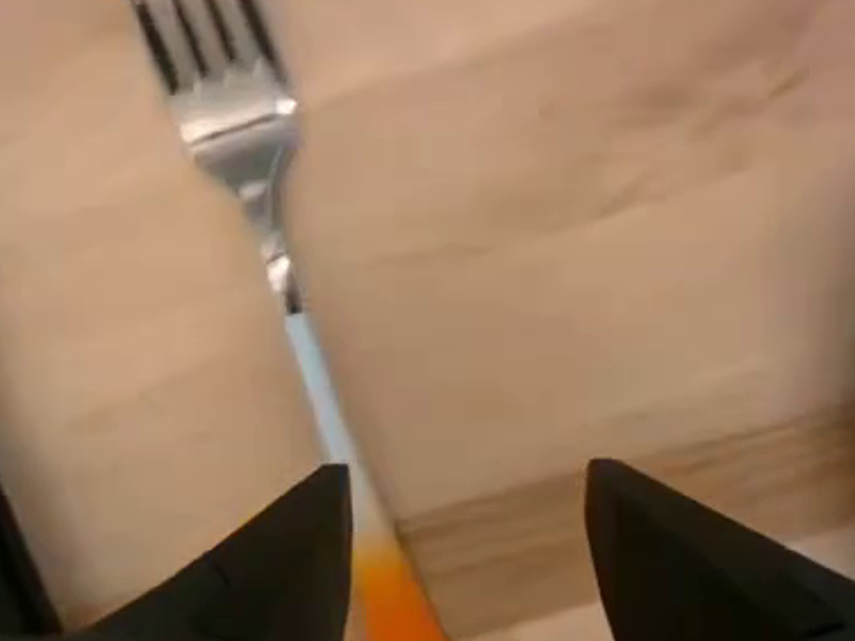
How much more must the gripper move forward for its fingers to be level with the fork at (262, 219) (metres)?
0.067 m

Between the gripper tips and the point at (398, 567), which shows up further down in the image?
the point at (398, 567)

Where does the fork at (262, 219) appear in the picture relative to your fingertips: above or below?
above

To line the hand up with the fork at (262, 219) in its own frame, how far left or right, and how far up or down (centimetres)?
4.1 cm left and 3.0 cm up

